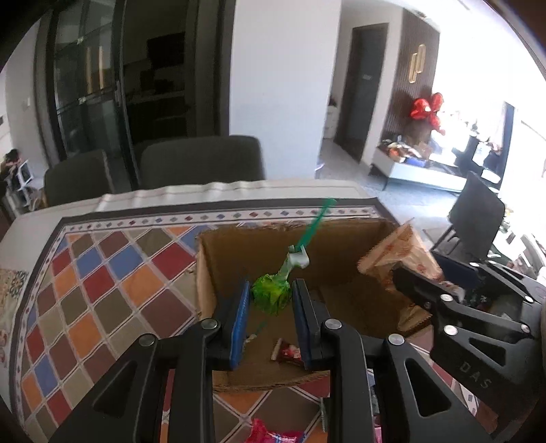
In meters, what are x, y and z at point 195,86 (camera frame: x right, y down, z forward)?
(-0.497, -0.961, 1.074)

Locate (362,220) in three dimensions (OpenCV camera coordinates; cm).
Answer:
(11.0, -1.3, 23.3)

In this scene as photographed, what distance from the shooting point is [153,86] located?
227.0cm

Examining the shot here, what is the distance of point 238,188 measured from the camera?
544 millimetres

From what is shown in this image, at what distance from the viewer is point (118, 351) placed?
21.3 cm

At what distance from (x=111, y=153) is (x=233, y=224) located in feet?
5.706

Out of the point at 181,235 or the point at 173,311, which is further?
the point at 181,235

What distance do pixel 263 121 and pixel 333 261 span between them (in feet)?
3.675

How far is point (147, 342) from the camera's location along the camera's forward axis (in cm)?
6.0

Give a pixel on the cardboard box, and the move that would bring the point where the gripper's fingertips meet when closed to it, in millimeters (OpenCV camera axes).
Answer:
[345,239], offset (92, -26, 115)

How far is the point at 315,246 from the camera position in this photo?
0.795 ft

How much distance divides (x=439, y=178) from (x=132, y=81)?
470.4cm

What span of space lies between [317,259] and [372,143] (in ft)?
8.378

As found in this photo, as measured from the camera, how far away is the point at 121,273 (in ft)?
1.035

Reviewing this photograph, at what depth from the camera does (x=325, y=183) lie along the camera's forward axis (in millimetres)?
602

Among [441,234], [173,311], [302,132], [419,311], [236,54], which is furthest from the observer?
[441,234]

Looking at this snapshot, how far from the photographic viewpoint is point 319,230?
225 millimetres

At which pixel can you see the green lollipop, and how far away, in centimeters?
(271, 298), 11.4 centimeters

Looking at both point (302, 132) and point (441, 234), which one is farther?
point (441, 234)
